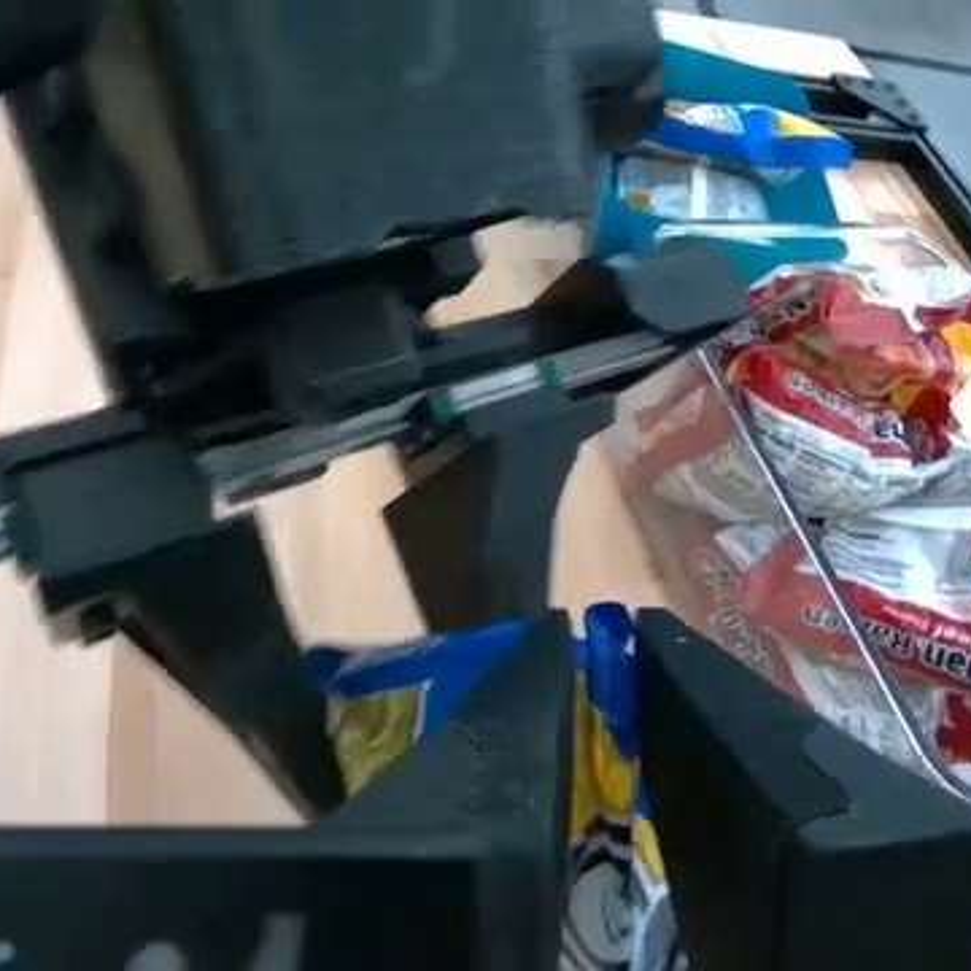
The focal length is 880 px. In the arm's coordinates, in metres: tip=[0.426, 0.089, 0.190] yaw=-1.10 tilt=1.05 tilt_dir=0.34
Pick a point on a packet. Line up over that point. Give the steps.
Packet: at (600, 648)
Spot straight below the gripper: (417, 959)
Offset right in the picture ≈ -0.005 m, ignoring height (the point only appears right of the landing spot because of the viewpoint)
Offset up in the picture ≈ -0.007 m, ignoring height (the point only appears above the landing spot because of the viewpoint)
Picture right, in the arm's axes = (cos(yaw), sin(yaw)) = (cos(-1.10), sin(-1.10)) = (0.454, -0.891)
Picture up, in the arm's axes = (-sin(yaw), cos(yaw)) = (0.891, 0.454)
Move = offset right · picture right + offset up · picture up = -0.005 · (0.454, -0.891) + (-0.007) · (0.891, 0.454) = (-0.009, 0.001) m
Target = tip + move = (0.426, 0.089) + (-0.009, 0.001) = (0.417, 0.090) m
Length of the move = √((-0.009)² + 0.001²) = 0.009 m
Lined up before the move (within 0.02 m)? 0.009 < 0.02, so yes
